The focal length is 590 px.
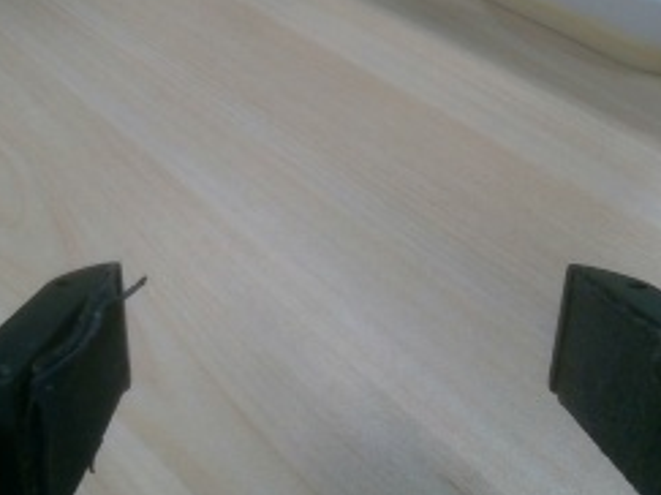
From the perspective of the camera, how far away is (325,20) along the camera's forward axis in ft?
0.78

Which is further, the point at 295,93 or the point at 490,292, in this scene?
the point at 295,93

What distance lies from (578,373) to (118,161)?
0.16m

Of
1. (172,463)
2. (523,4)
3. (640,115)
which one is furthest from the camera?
(523,4)

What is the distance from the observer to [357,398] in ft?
0.48

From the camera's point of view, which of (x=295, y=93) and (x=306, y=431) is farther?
(x=295, y=93)

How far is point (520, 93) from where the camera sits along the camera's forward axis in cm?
20.7

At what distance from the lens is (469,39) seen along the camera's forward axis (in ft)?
0.74

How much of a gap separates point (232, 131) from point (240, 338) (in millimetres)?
79

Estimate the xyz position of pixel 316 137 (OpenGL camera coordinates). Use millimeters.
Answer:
(-5, 37, -199)

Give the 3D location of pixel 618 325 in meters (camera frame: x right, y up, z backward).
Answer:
(0.040, -0.011, -0.086)

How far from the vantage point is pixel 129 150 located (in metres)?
0.20

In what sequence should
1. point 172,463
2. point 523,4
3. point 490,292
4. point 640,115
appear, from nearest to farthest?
point 172,463 < point 490,292 < point 640,115 < point 523,4

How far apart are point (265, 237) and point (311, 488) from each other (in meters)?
0.07

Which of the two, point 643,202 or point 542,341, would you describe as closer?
point 542,341

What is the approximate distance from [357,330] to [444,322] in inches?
0.90

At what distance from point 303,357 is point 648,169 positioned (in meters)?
0.12

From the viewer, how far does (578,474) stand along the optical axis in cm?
13.5

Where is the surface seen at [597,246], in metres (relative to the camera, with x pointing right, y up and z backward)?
(0.074, 0.000, -0.170)

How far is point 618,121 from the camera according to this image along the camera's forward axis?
19.8cm

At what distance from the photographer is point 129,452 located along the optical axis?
14.0 centimetres

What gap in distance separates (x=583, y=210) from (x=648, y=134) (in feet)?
0.13

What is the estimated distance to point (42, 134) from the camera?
0.675 ft
